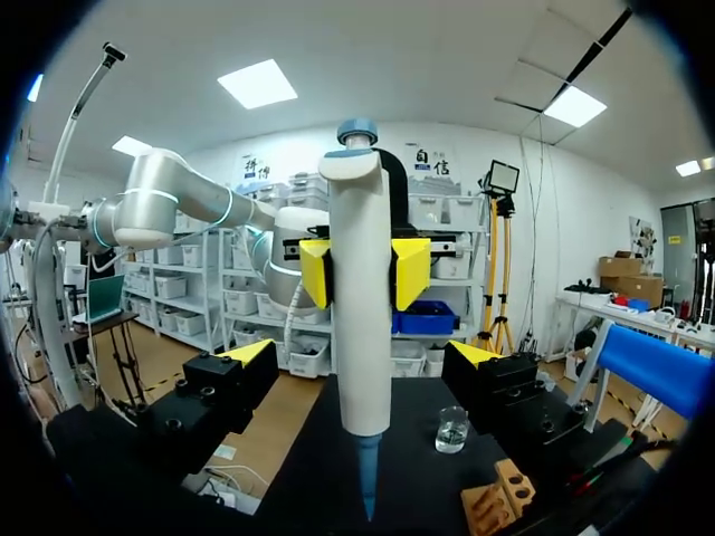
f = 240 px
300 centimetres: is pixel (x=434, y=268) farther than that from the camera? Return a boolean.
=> false
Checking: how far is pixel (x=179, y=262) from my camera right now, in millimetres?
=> about 2286 millimetres
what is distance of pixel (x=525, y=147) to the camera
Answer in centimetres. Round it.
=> about 209 centimetres
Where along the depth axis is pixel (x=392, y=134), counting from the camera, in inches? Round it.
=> about 90 inches
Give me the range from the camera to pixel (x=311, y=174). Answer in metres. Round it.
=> about 1.85 metres
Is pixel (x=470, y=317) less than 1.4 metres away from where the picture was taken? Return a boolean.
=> false
